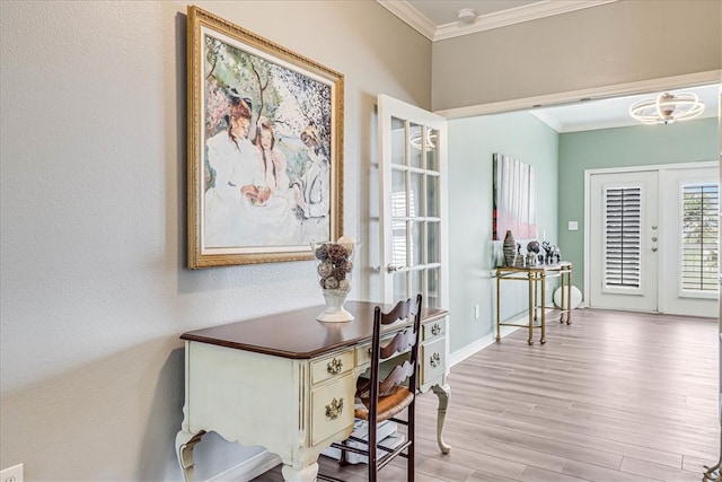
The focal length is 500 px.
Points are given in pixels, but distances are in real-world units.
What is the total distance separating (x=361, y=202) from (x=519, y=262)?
111 inches

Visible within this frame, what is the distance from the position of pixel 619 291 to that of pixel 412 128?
5104 millimetres

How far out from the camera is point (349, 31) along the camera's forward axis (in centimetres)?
289

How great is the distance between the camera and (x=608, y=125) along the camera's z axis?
7.04 metres

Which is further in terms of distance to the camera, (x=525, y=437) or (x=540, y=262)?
(x=540, y=262)

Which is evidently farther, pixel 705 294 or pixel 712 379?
pixel 705 294

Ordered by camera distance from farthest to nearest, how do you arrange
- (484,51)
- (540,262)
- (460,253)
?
(540,262) → (460,253) → (484,51)

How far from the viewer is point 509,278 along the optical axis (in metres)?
5.16

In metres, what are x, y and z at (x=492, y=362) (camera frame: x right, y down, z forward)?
(1.13, 1.05, 4.28)

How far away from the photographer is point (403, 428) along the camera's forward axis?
2879mm

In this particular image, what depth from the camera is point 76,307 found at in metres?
1.63

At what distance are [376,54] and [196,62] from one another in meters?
1.48

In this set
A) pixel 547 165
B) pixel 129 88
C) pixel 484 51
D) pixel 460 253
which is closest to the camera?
pixel 129 88

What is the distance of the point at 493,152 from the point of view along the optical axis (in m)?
5.17

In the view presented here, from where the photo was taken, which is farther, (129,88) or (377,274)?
(377,274)

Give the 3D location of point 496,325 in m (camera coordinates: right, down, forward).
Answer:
(1.40, 0.87, 5.14)

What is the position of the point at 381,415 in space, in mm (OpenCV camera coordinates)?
(81, 680, 1938)

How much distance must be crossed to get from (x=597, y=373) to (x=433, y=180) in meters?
2.04

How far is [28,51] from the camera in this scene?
4.94 feet

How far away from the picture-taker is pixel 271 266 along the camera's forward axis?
7.77 feet

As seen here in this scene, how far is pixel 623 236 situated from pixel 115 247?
688cm

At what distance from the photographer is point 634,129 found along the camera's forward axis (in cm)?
688

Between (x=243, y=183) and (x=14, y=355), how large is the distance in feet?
3.41
